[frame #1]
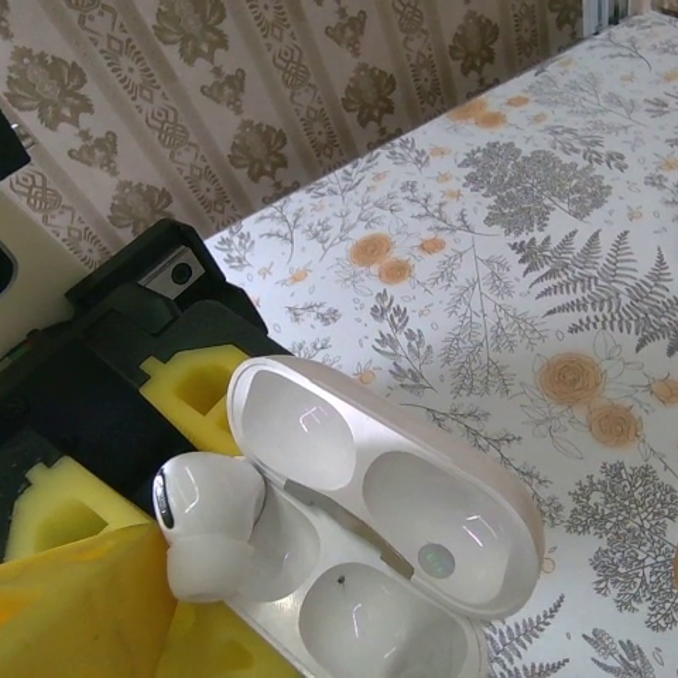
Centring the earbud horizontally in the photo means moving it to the right.
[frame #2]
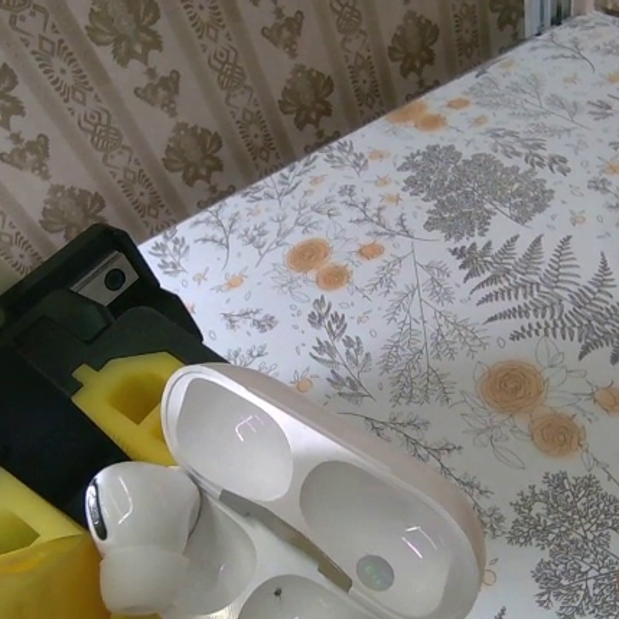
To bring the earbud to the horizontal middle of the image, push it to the right.
